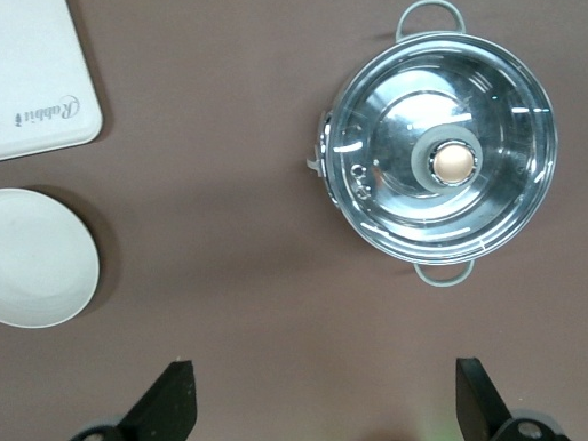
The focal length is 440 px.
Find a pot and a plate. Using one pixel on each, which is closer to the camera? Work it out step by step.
Pot: pixel (435, 159), depth ≈ 41.2 cm
Plate: pixel (44, 267), depth ≈ 61.2 cm
Depths: 41.2 < 61.2
Answer: pot
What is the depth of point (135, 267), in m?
0.620
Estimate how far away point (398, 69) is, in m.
0.487
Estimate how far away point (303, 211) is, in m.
0.607
